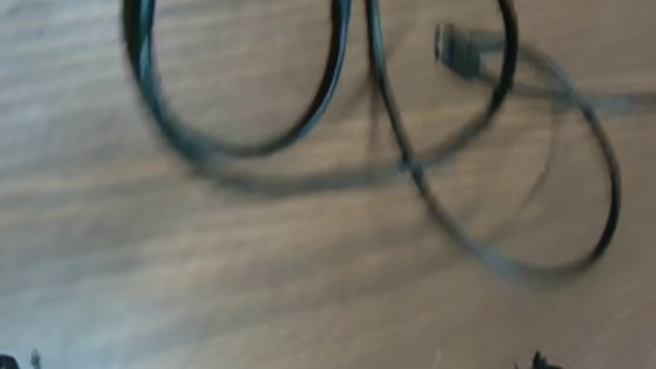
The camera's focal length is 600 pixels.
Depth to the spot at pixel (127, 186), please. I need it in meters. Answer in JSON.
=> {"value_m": 0.222}
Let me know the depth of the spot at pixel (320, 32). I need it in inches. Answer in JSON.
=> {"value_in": 10.0}
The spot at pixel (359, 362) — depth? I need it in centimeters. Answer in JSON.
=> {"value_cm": 30.9}
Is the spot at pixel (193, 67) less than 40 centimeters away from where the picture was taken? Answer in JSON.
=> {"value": true}
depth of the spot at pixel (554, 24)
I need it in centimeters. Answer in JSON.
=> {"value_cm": 33.4}
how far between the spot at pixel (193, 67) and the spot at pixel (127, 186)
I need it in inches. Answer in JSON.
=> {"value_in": 2.1}
